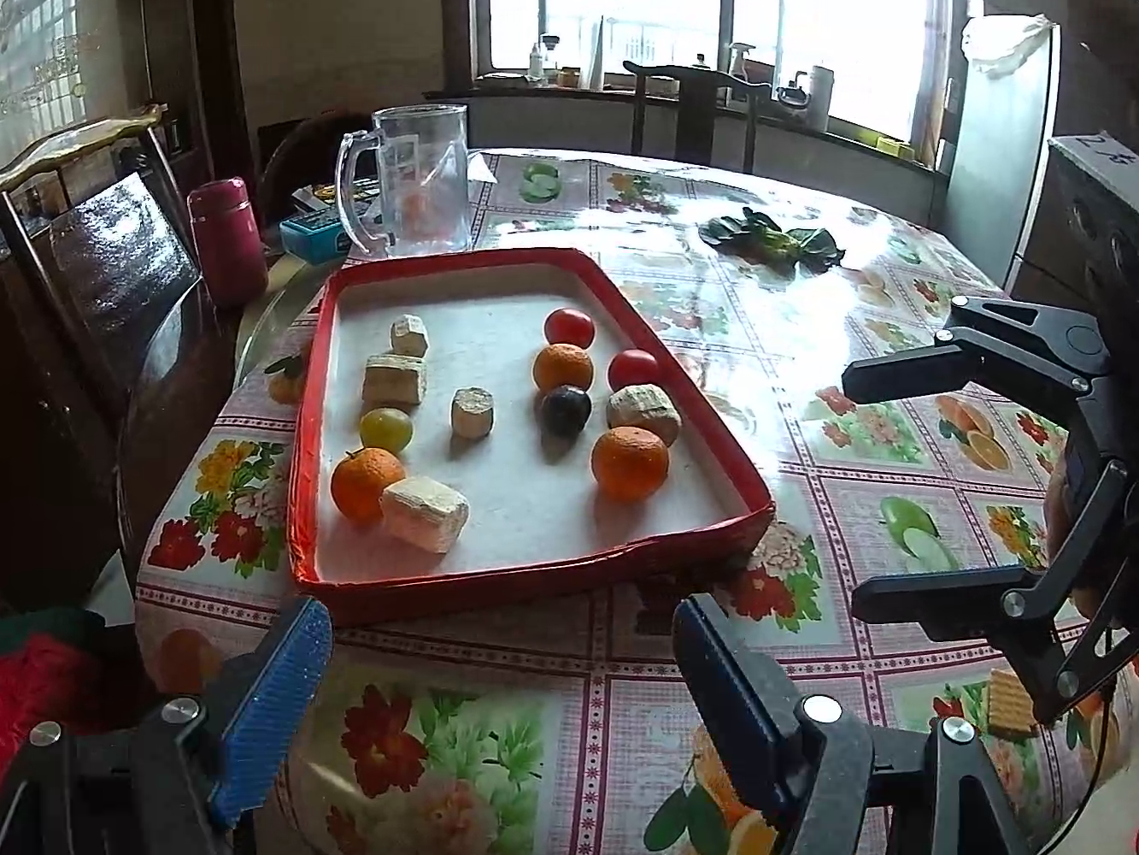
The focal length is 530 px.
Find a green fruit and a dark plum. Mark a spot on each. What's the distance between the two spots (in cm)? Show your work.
Green fruit: at (386, 427), depth ≈ 26.4 cm
Dark plum: at (566, 410), depth ≈ 27.4 cm
Offset across the image ≈ 9.3 cm
Depth offset = 27.4 - 26.4 = 1.0 cm
Straight-line distance = √(offset across the image² + depth offset²) = √(9.3² + 1.0²) = 9.4 cm
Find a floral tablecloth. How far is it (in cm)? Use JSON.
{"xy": [826, 344], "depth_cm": 37.0}
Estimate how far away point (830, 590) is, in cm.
20.7
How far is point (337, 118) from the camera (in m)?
1.497
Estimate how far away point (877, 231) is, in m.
0.543
